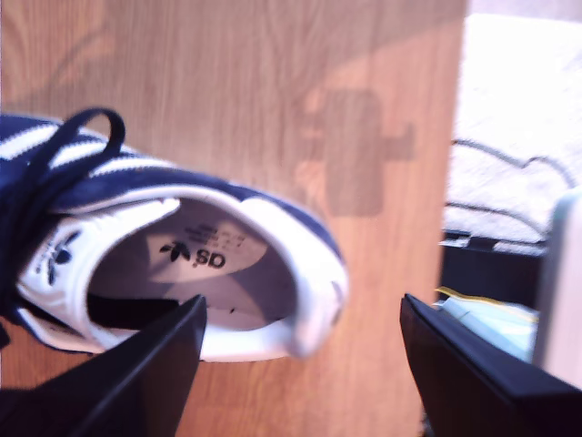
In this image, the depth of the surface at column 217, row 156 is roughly 10 in.
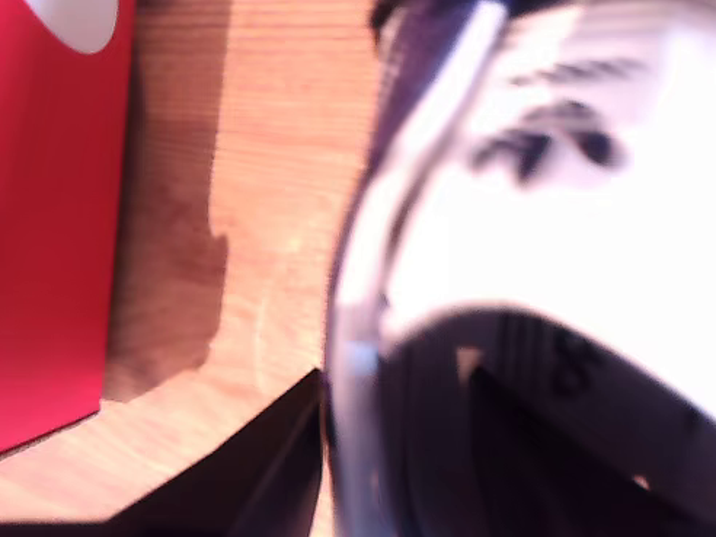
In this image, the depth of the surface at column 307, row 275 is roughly 7 in.
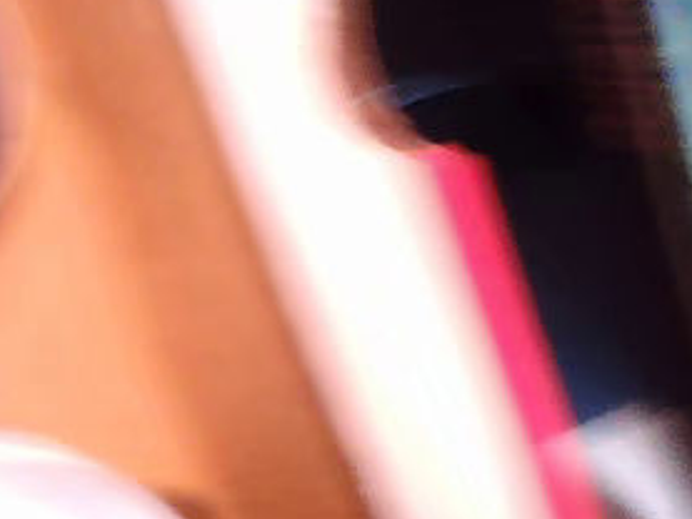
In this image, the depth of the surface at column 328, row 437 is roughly 8 in.
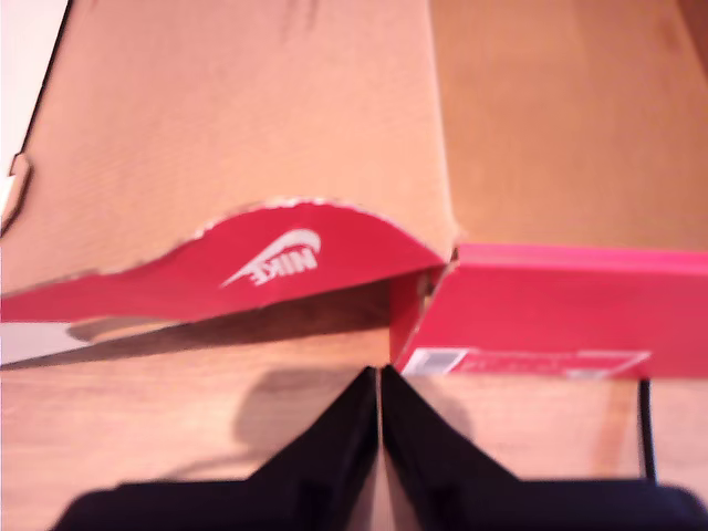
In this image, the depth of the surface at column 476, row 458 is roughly 3 in.
